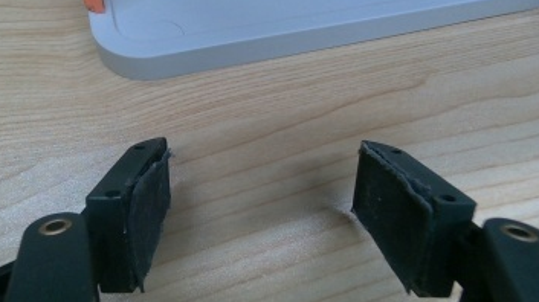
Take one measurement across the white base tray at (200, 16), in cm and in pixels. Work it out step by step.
Actual span ≈ 17.4 cm
Edges: (90, 20), (464, 20)
Apparent span = 464 − 90 = 374 px
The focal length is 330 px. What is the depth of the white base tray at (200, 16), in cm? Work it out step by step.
Distance from the camera = focal length × actual span ÷ apparent span = 330 × 17.4 ÷ 374 = 15.4 cm
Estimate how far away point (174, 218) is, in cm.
10.5
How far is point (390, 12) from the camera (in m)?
0.148
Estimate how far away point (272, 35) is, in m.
0.135
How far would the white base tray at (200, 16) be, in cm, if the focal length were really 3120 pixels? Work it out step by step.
Distance from the camera = focal length × actual span ÷ apparent span = 3120 × 17.4 ÷ 374 = 145.2 cm
